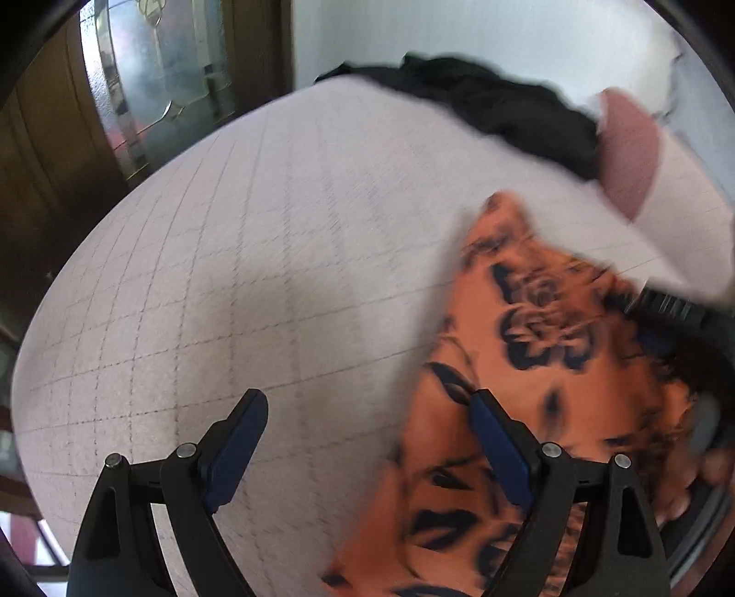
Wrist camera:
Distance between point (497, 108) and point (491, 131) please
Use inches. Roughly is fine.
Somewhere around 2 in.
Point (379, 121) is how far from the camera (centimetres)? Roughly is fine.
Close to 38 cm.
